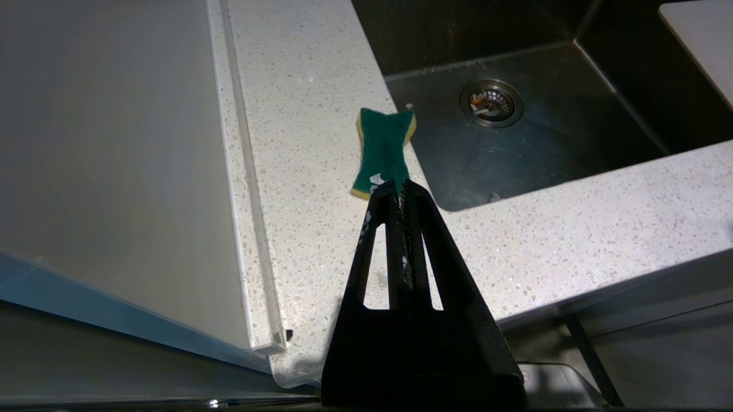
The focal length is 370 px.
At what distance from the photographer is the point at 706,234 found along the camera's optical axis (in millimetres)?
330

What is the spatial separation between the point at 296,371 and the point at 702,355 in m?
0.811

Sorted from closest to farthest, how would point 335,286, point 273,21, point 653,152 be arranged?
1. point 335,286
2. point 273,21
3. point 653,152

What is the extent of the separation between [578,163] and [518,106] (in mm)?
145

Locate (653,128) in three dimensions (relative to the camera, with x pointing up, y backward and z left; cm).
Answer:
(14.0, -62.4, -48.7)

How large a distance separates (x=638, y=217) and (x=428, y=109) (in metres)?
0.397

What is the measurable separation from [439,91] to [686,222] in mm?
442

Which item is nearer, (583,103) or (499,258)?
(499,258)

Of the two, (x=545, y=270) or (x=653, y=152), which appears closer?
(x=545, y=270)

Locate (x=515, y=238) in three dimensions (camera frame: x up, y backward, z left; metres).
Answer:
(-0.023, -0.320, -0.128)

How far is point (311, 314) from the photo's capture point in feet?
0.964

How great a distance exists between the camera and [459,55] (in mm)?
691

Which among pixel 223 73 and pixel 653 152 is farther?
pixel 653 152

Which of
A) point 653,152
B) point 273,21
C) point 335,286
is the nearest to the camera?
point 335,286

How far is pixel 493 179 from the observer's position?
0.595m

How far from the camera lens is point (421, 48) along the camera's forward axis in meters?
0.657

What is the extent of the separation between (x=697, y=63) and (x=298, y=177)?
0.479 m

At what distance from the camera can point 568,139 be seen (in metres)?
0.637

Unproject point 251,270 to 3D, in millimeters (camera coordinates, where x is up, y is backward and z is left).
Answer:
(-42, -266, 82)

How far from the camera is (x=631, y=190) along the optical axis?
348 mm

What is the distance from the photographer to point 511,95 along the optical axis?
680mm

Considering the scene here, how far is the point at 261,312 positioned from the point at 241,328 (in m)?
0.021

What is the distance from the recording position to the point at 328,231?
0.326 metres
